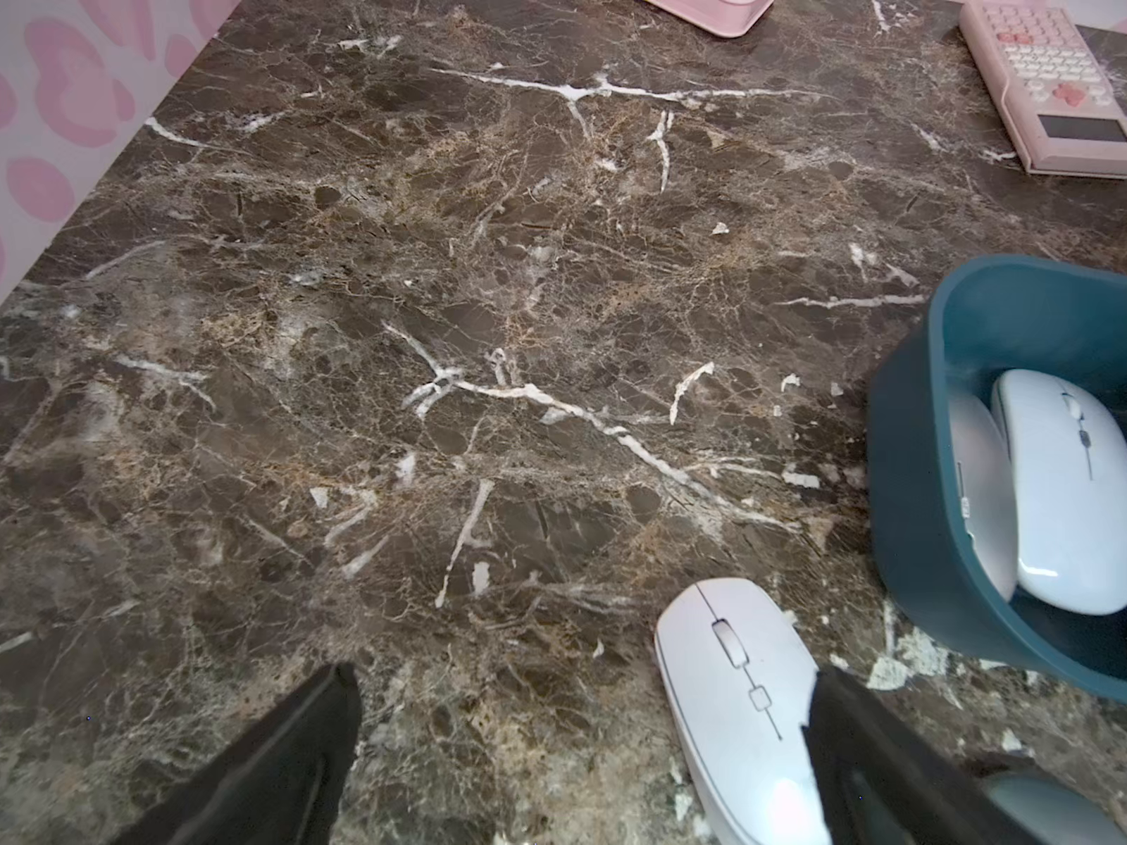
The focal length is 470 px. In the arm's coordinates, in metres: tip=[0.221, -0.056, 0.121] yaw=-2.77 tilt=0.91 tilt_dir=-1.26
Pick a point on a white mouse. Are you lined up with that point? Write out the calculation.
White mouse: pixel (730, 681)
Where the gripper would land if it went straight down: (559, 673)
Error right in the image ≈ 0.062 m
Error up in the image ≈ -0.003 m
Image right, in the arm's axes = (cos(yaw), sin(yaw)) = (cos(-2.77), sin(-2.77)) = (-0.932, -0.363)
Image up, in the arm's axes = (-sin(yaw), cos(yaw)) = (0.363, -0.932)
Move = error right · image right + error up · image up = 0.062 · (-0.932, -0.363) + (-0.003) · (0.363, -0.932) = (-0.059, -0.020) m
Goal = tip + move = (0.221, -0.056) + (-0.059, -0.020) = (0.162, -0.076) m
Distance to move = √((-0.059)² + (-0.020)²) = 0.062 m
Lined up (within 0.02 m)? 0.062 ≥ 0.02, so no
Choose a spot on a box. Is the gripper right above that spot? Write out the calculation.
Box: pixel (913, 470)
Where the gripper would land if it went straight down: (559, 673)
Error right in the image ≈ 0.134 m
Error up in the image ≈ 0.067 m
Image right, in the arm's axes = (cos(yaw), sin(yaw)) = (cos(-2.77), sin(-2.77)) = (-0.932, -0.363)
Image up, in the arm's axes = (-sin(yaw), cos(yaw)) = (0.363, -0.932)
Move = error right · image right + error up · image up = 0.134 · (-0.932, -0.363) + 0.067 · (0.363, -0.932) = (-0.101, -0.111) m
Goal = tip + move = (0.221, -0.056) + (-0.101, -0.111) = (0.120, -0.167) m
Distance to move = √((-0.101)² + (-0.111)²) = 0.150 m
Lined up (within 0.02 m)? 0.150 ≥ 0.02, so no
